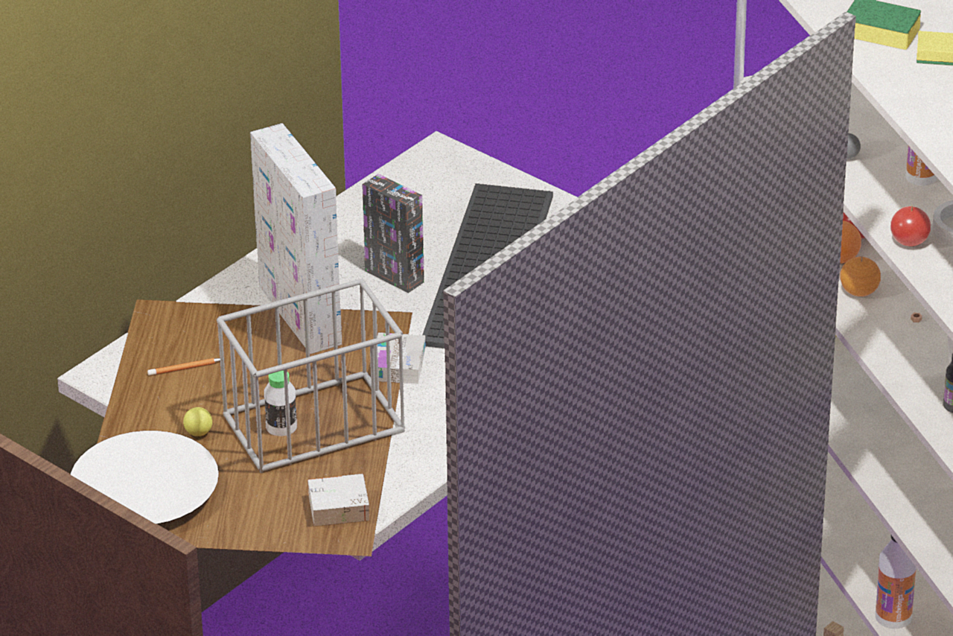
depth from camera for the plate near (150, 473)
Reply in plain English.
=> The camera is 5.18 metres from the plate near (150, 473).
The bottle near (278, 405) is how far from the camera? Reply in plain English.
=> It's 5.22 metres away.
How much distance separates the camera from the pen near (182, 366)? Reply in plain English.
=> It's 5.38 metres away.
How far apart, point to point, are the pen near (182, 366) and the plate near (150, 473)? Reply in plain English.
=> Best guess: 0.26 metres.
